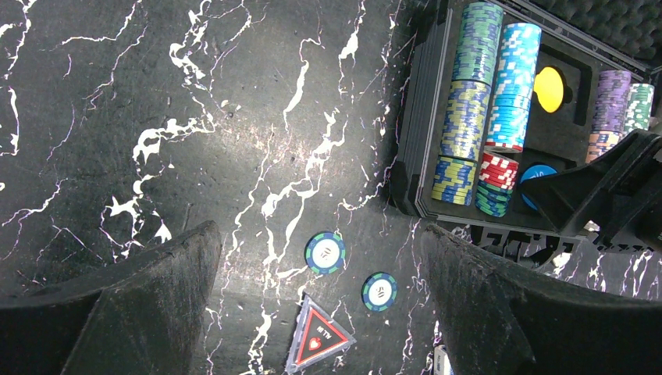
| lens-to-spot at pixel (628, 262) distance (centimeters) | 52 |
| the spot at pixel (178, 107) camera distance (centimeters) | 26 |
| the spot at pixel (323, 343) range from camera (centimeters) | 31 |
